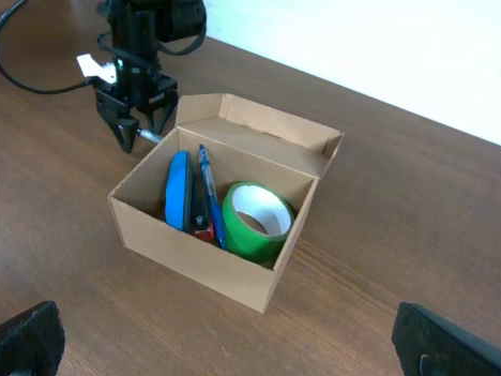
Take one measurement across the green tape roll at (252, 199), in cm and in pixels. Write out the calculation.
Actual span: about 8.0 cm
Edges: (223, 207), (286, 238)
Apparent span = sqrt((286 - 223)^2 + (238 - 207)^2) = 70 px
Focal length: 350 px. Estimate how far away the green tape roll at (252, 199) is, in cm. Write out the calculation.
Depth = focal length * actual span / apparent span = 350 * 8.0 / 70 = 40.0 cm
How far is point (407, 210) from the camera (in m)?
0.502
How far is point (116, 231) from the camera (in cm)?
45.6
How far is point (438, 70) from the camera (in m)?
0.597
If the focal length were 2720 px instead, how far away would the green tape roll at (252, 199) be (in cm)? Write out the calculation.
Depth = focal length * actual span / apparent span = 2720 * 8.0 / 70 = 310.9 cm
